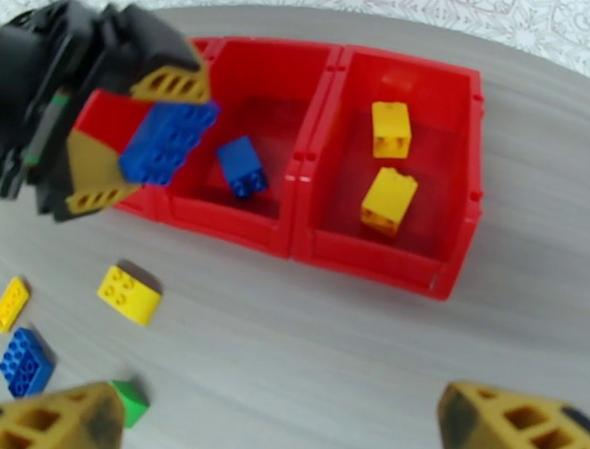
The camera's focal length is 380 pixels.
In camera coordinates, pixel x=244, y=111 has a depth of 14.8 in.
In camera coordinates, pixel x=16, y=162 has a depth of 5.2 in.
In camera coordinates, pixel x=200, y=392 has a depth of 10.8 in.
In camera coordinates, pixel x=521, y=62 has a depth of 14.2 in.
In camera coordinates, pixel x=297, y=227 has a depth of 10.2 in.
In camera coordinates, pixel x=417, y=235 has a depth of 11.7 in.
